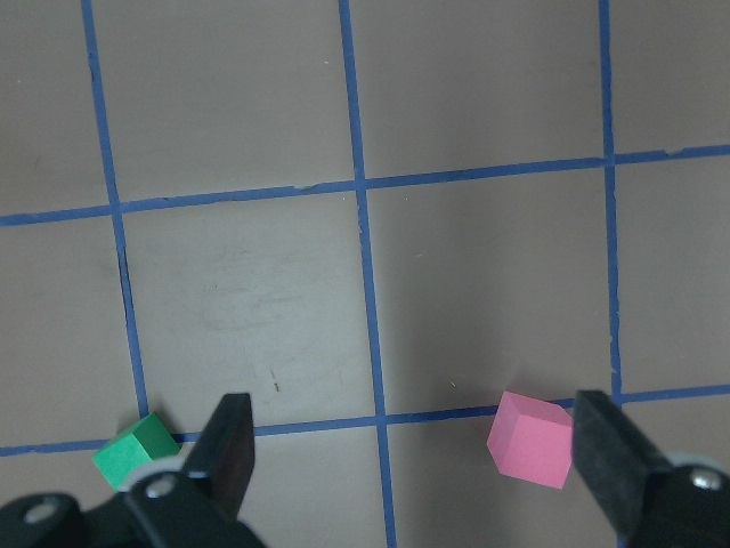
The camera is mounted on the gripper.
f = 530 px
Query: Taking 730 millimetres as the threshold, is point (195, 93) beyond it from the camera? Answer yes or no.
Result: no
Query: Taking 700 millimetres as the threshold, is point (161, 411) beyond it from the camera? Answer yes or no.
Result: no
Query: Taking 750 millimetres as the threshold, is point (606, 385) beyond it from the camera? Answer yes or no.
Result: no
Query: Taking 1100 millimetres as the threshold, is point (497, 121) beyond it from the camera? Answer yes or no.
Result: no
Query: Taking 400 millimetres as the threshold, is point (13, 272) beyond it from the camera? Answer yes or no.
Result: yes
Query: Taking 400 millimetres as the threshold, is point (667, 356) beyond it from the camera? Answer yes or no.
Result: yes
